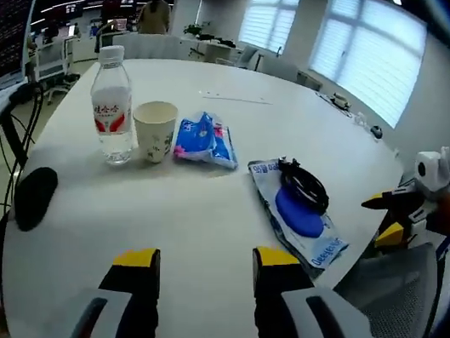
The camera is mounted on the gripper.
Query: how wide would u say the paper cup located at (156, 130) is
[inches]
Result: 2.0in.
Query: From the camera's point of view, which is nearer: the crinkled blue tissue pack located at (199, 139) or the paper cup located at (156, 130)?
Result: The paper cup.
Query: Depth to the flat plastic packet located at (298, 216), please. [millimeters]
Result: 245mm.
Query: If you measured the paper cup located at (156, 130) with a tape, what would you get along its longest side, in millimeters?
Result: 97mm.
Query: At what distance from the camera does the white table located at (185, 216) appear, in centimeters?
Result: 22.4cm.
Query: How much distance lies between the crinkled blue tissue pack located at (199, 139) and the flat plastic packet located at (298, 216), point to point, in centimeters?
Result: 22.2cm.
